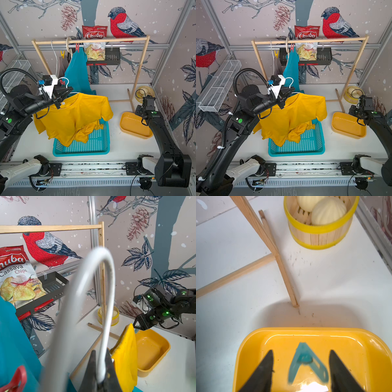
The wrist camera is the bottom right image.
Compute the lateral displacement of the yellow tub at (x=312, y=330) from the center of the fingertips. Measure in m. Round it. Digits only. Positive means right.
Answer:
0.02
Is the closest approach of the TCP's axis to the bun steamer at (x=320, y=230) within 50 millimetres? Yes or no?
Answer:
no
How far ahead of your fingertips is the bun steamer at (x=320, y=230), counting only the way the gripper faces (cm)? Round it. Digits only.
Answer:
19
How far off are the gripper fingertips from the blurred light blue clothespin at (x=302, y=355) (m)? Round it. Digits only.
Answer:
0.15
